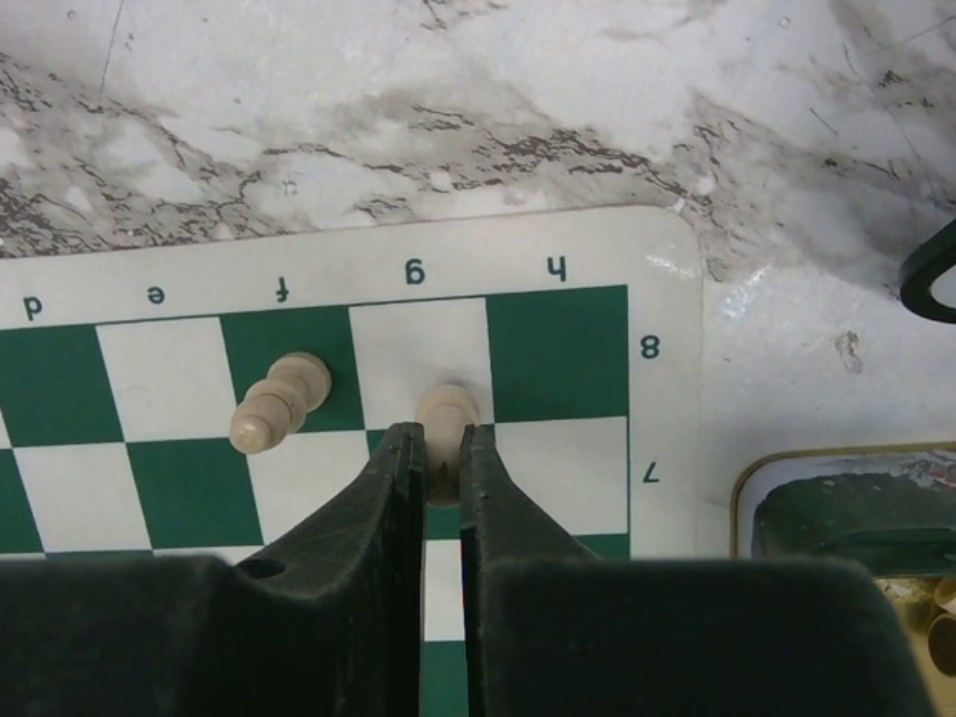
Prompt: Any idea how wide the pale beige pawn at (278, 403) is?
Response: It measures about 0.6 inches.

Prompt: What's the straight distance from the board at (34, 380) over to the pale beige pawn at (278, 403)?
Response: Around 3.6 inches.

